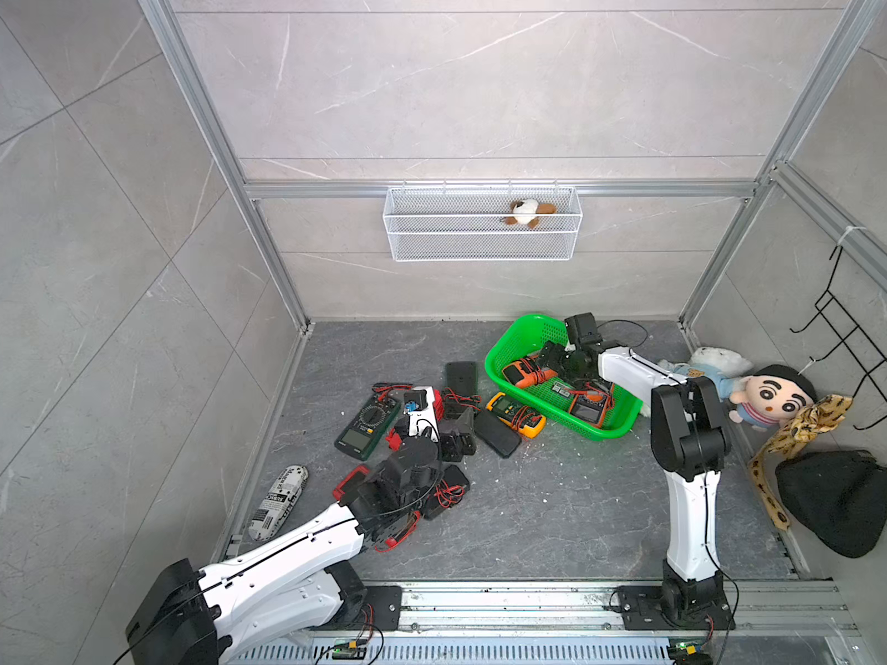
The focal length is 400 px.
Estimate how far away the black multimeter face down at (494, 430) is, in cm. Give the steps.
True size ≈ 12.8 cm
Edge pixels: (475, 411), (514, 450)
Size in pixels = √((514 - 475)² + (450 - 411)²) = 55 px
Distance from the camera = focal length · true size / size in pixels = 400 · 12.8 / 55 = 93.1 cm
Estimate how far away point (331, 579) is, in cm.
64.5
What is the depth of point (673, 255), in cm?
109.7
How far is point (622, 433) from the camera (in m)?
0.863
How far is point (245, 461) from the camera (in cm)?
99.4
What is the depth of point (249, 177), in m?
0.928
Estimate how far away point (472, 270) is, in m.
1.136
